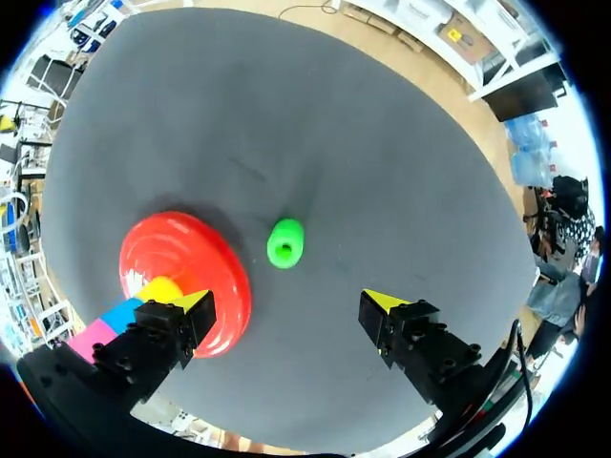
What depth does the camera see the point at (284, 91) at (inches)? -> 6.5 in
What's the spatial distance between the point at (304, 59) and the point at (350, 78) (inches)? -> 2.1 in
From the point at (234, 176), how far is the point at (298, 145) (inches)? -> 2.5 in
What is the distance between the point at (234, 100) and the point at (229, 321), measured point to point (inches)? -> 8.5 in
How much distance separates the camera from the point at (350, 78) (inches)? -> 6.3 in
